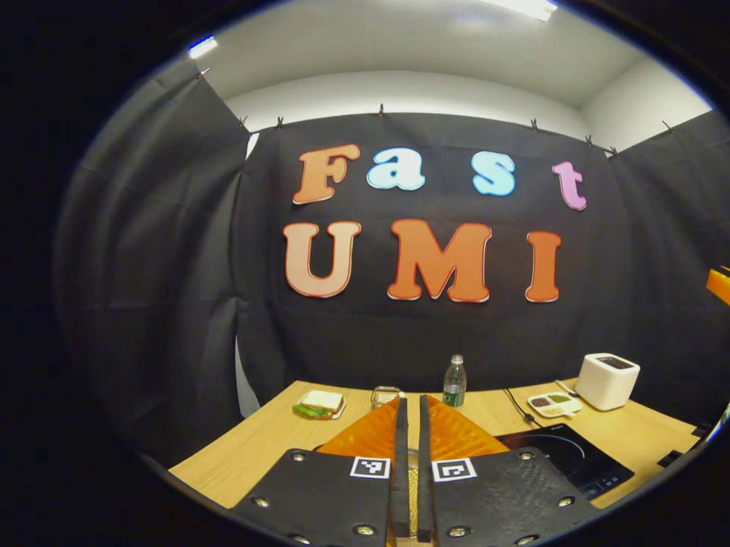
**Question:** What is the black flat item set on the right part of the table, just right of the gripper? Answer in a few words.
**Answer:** A cooktop

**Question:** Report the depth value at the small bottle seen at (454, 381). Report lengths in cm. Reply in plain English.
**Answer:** The photo places the small bottle seen at (454, 381) at a depth of 55 centimetres.

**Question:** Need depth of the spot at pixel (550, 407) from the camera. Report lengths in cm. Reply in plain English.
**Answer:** The z-distance from the camera to the spot at pixel (550, 407) is 42 centimetres.

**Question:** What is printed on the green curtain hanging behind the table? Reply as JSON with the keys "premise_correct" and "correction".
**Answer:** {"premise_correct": false, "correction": "The curtain behind the table is black, not green, and it has large letters on it reading Fast UMI."}

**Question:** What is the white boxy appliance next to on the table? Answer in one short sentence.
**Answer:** The white boxy appliance is next to a white divided dish.

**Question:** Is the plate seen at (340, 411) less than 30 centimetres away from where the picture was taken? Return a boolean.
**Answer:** False

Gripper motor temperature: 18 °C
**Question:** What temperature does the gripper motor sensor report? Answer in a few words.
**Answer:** 18 °C

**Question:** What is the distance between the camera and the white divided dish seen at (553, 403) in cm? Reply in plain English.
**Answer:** Along the camera's viewing axis, the white divided dish seen at (553, 403) is 43 centimetres out.

